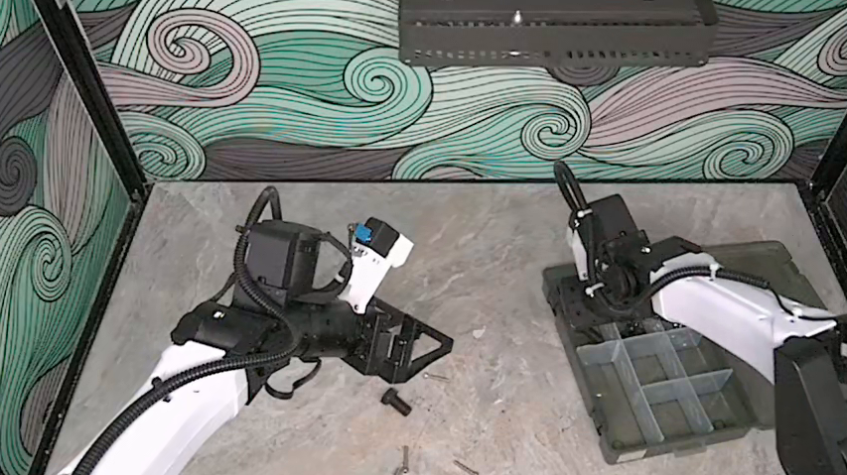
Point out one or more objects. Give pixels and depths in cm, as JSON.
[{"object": "silver long screw", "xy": [406, 450], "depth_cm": 93.2}]
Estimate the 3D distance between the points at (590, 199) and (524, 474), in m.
0.504
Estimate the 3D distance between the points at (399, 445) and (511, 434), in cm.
14.7
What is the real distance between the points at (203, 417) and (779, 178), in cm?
109.6
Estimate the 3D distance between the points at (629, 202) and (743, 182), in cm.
21.2
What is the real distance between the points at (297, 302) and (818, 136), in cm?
95.0
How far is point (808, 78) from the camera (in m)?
1.120
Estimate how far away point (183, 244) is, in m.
1.140
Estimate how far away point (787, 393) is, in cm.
53.4
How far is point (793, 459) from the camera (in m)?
0.553
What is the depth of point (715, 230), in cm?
117.3
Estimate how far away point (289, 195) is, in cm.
122.7
